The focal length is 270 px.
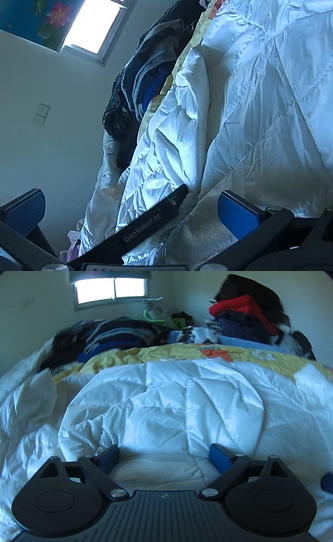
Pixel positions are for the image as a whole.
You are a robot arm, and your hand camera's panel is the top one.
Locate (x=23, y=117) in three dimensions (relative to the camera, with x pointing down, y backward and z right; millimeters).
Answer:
(-143, -1985, -1165)

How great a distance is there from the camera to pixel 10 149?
1974mm

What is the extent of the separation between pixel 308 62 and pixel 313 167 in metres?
0.057

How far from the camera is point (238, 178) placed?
6.46 inches

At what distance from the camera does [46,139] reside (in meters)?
2.025

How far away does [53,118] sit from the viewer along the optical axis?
2.029 m

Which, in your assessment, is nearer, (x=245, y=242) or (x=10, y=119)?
(x=245, y=242)

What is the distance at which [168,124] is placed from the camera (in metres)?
0.281

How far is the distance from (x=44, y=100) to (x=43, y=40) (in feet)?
1.654

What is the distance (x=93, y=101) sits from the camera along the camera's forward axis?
2077 mm

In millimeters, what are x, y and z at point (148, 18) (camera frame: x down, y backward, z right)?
(-972, -2105, -132)

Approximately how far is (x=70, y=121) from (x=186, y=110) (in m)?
1.956

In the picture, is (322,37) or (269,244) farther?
(322,37)

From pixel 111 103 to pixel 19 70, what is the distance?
1.419 metres

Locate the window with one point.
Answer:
(102,4)

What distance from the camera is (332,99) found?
10.0cm

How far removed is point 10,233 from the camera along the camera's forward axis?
68 mm

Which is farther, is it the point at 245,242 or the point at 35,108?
the point at 35,108
